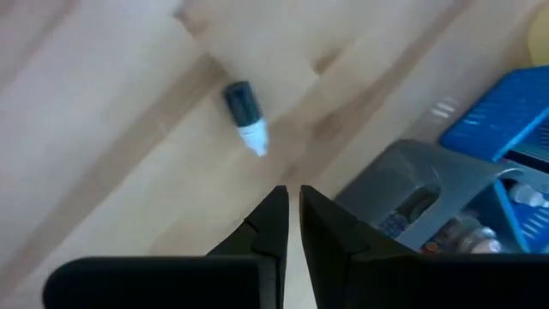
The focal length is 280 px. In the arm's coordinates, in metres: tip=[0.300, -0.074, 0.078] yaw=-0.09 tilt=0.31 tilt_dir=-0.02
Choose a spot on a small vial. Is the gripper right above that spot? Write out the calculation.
Small vial: at (246, 116)
Spot straight below the gripper: (253, 144)
Offset right in the picture ≈ -0.004 m
Offset up in the picture ≈ 0.019 m
Picture right, in the arm's axes = (cos(yaw), sin(yaw)) = (cos(-0.09), sin(-0.09)) = (0.996, -0.090)
Picture up, in the arm's axes = (-sin(yaw), cos(yaw)) = (0.090, 0.996)
Move = offset right × picture right + offset up × picture up = -0.004 × (0.996, -0.090) + 0.019 × (0.090, 0.996) = (-0.002, 0.019) m
Target = tip + move = (0.300, -0.074) + (-0.002, 0.019) = (0.298, -0.055) m
Distance to move = √((-0.002)² + 0.019²) = 0.019 m
Lined up (within 0.02 m)? 0.019 < 0.02, so yes
